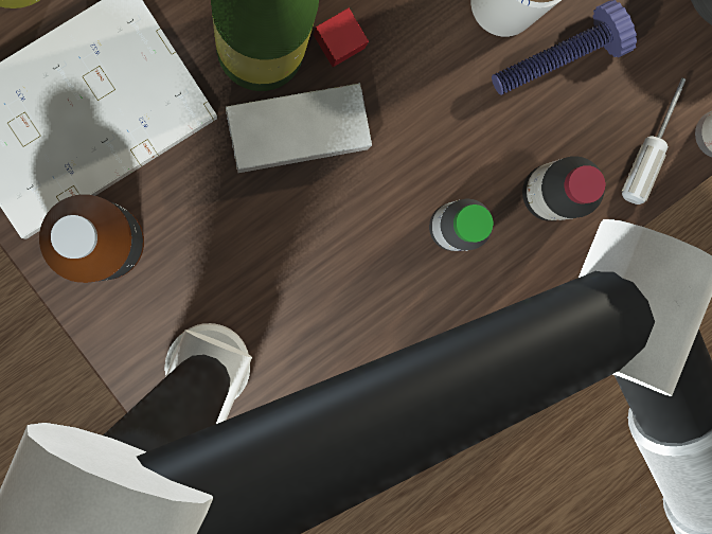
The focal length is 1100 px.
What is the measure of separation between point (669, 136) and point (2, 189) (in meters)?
0.584

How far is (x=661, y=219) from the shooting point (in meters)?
1.653

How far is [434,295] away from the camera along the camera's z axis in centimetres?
97.5

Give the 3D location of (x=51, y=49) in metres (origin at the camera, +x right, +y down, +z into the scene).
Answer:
(-0.253, -0.181, 0.919)

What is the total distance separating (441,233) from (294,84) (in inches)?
7.31

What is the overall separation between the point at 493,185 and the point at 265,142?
208mm

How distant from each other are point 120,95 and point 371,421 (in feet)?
2.106

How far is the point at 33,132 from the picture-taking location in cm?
91.7

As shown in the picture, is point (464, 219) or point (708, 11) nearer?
point (464, 219)

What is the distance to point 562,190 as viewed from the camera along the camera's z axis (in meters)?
0.895

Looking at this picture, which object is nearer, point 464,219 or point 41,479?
point 41,479

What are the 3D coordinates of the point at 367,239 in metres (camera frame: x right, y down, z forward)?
(0.010, -0.024, 0.969)

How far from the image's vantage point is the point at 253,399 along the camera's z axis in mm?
959

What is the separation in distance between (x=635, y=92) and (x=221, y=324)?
424 mm

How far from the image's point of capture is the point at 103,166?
3.029 ft

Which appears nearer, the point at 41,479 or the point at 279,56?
the point at 41,479

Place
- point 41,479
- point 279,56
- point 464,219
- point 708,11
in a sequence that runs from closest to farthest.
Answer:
1. point 41,479
2. point 279,56
3. point 464,219
4. point 708,11

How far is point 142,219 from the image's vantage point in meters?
0.949

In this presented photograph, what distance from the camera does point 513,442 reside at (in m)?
1.631

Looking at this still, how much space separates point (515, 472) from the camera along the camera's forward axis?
5.352 feet

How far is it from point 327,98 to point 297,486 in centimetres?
63.8

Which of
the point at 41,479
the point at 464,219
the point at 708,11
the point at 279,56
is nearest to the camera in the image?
the point at 41,479

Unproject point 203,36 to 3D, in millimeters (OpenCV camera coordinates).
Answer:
(-131, -199, 953)
